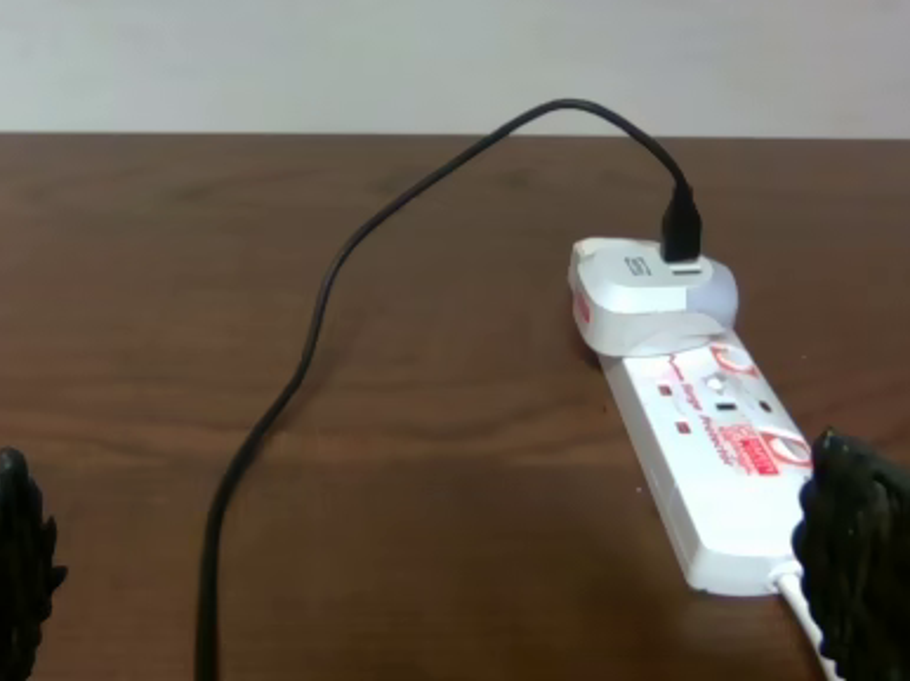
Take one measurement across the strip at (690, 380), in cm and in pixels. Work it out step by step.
Actual size ≈ 15.7 cm
Endpoints: (630, 239), (781, 592)
Size in the image = √((781 − 630)² + (592 − 239)²) = 384 px
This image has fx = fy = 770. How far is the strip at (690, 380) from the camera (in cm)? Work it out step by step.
Depth = focal length × actual size ÷ size in the image = 770 × 15.7 ÷ 384 = 31.5 cm
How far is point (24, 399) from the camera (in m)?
0.350
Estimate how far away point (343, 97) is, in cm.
60.4
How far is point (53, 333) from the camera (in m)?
0.392
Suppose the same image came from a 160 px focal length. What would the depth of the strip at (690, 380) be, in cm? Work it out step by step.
Depth = focal length × actual size ÷ size in the image = 160 × 15.7 ÷ 384 = 6.5 cm
